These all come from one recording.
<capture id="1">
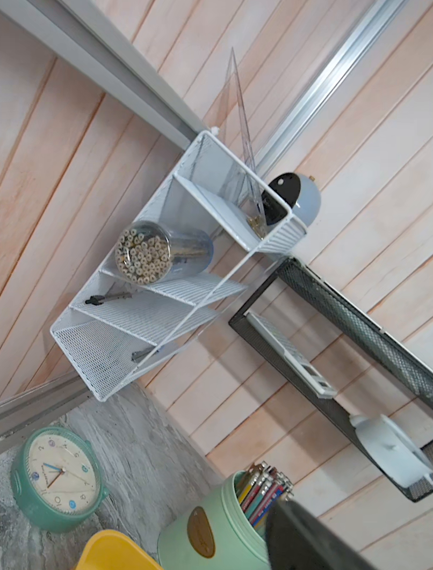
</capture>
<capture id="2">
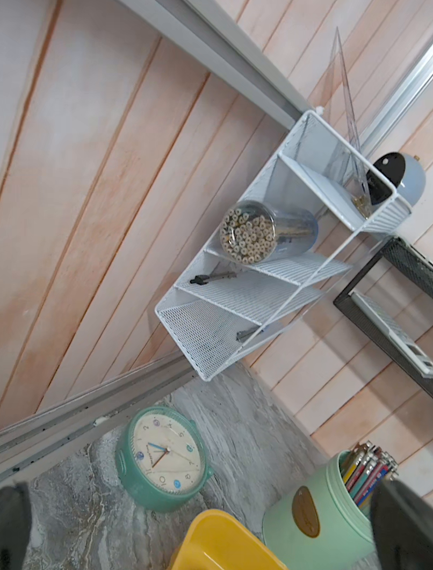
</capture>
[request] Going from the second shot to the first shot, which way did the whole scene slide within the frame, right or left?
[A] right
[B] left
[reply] B
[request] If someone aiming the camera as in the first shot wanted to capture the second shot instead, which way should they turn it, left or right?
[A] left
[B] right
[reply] A
